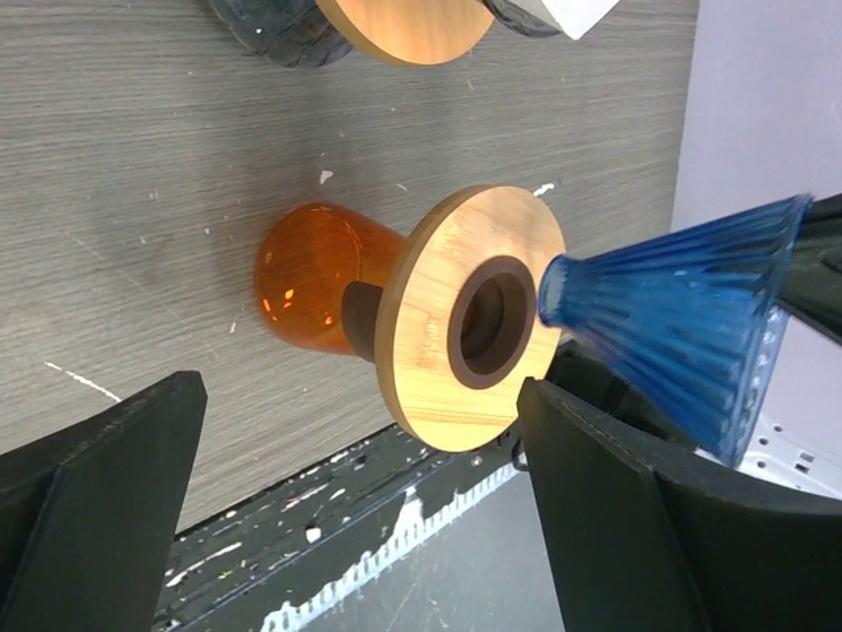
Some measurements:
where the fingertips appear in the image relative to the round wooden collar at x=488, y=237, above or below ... below
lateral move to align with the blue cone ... right 96 mm
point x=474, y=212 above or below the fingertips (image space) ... above
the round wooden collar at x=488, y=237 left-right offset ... right 53 mm
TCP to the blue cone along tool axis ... 36 mm
